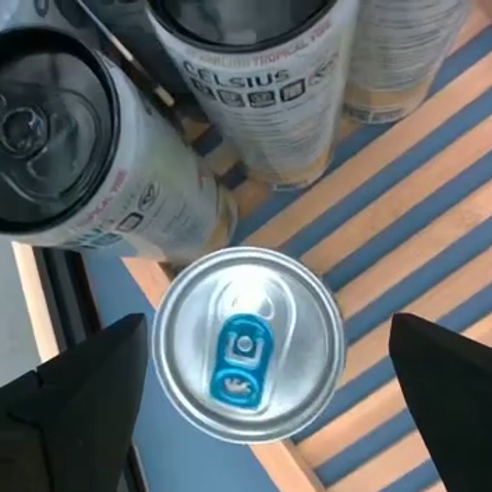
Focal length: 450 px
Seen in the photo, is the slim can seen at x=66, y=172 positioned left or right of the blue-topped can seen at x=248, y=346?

left

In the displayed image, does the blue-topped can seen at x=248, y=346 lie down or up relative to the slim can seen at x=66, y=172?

down

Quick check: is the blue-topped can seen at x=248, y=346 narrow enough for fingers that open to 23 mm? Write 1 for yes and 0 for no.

0

